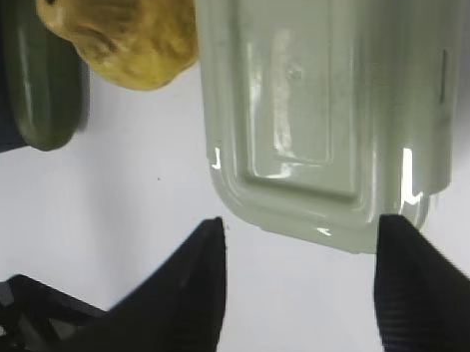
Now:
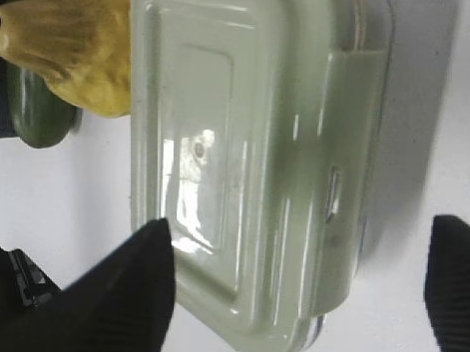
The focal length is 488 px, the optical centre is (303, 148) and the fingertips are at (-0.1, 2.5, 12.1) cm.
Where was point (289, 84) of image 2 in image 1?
out of view
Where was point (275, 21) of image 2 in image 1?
out of view
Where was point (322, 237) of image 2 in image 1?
[439, 118]
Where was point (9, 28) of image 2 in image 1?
[64, 0]
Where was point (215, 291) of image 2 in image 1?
[327, 200]
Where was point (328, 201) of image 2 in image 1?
[441, 83]
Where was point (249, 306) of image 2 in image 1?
[370, 201]
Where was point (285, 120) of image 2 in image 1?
[396, 16]
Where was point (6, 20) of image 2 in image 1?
out of view
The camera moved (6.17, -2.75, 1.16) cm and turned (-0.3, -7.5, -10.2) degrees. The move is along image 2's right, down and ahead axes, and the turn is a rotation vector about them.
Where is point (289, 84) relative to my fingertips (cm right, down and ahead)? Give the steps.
Match in image 1: out of view, so can't triangulate
Depth by eye ≈ 13.6 cm
Right of the camera = (x − centre x) × depth ÷ focal length = (289 − 303) × 13.6 ÷ 488 = -0.4 cm
Down from the camera = (y − centre y) × depth ÷ focal length = (84 − 148) × 13.6 ÷ 488 = -1.8 cm
Offset = (right, down, depth) − fingertips = (-0.4, -1.8, 13.6) − (-0.1, 2.5, 12.1) = (-0.3, -4.3, 1.5) cm
Would closing now pinch that exact spot? no
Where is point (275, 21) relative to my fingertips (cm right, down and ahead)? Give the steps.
Match in image 1: out of view, so can't triangulate
Depth by eye ≈ 13.4 cm
Right of the camera = (x − centre x) × depth ÷ focal length = (275 − 303) × 13.4 ÷ 488 = -0.8 cm
Down from the camera = (y − centre y) × depth ÷ focal length = (21 − 148) × 13.4 ÷ 488 = -3.5 cm
Offset = (right, down, depth) − fingertips = (-0.8, -3.5, 13.4) − (-0.1, 2.5, 12.1) = (-0.7, -6.0, 1.3) cm
Would closing now pinch that exact spot? no
